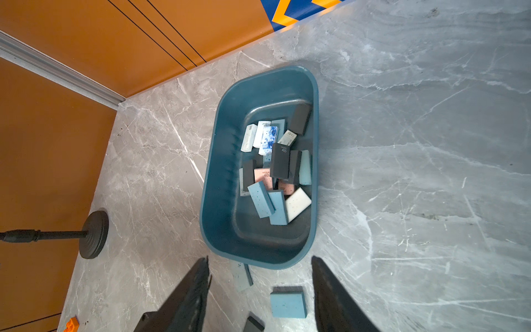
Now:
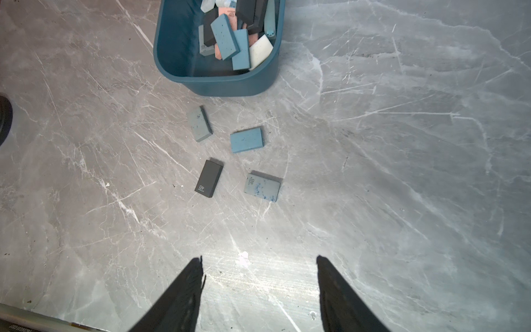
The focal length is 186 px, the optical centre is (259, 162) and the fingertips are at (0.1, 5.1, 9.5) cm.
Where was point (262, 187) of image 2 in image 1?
out of view
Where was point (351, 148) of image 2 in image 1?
out of view
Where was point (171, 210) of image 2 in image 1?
out of view
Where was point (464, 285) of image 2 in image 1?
out of view
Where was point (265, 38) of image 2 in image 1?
[301, 191]
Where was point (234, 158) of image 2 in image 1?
[275, 320]
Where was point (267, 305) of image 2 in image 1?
out of view
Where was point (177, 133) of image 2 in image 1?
[221, 274]
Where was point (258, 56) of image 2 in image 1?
[295, 209]
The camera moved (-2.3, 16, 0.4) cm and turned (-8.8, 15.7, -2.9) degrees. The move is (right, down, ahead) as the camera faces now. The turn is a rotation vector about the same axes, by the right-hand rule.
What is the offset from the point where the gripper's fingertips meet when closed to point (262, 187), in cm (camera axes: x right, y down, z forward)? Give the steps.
Match in image 1: out of view, so can't triangulate
Depth by eye ~ 24.2 cm
Right of the camera ~ 0.4 cm
Down from the camera ~ 3.1 cm
From the fingertips = (right, down, depth) - fingertips = (0.4, 3.1, 24.2) - (0.1, 5.1, 9.5) = (0.3, -2.0, 14.7) cm
Is that point where the fingertips would close? no
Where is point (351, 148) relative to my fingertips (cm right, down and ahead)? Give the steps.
Match in image 1: out of view, so can't triangulate
Depth by eye ~ 23.6 cm
Right of the camera ~ 11.6 cm
Down from the camera ~ -1.6 cm
From the fingertips = (right, down, depth) - fingertips = (11.6, -1.6, 23.6) - (0.1, 5.1, 9.5) = (11.5, -6.7, 14.1) cm
Is that point where the fingertips would close? no
